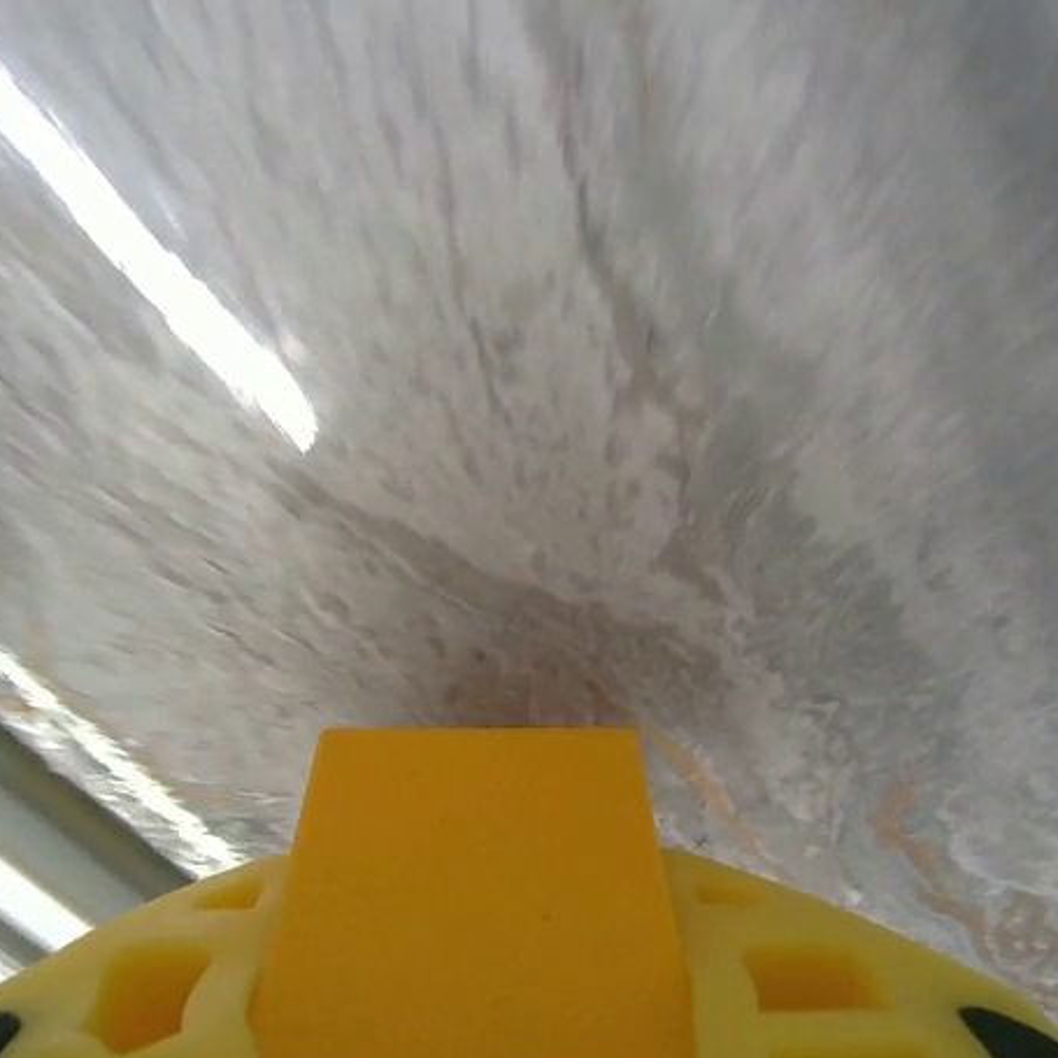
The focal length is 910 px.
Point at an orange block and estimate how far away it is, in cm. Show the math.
Pixel: (475, 954)
Opposite edges: (277, 923), (674, 920)
Size in pixels = sqrt((674 - 277)^2 + (923 - 920)^2) = 397 px
Real size: about 3.0 cm
Distance from the camera = focal length * real size / size in pixels = 910 * 3.0 / 397 = 6.9 cm
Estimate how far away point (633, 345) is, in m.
0.092
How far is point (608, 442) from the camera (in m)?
0.096
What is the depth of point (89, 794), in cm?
12.3
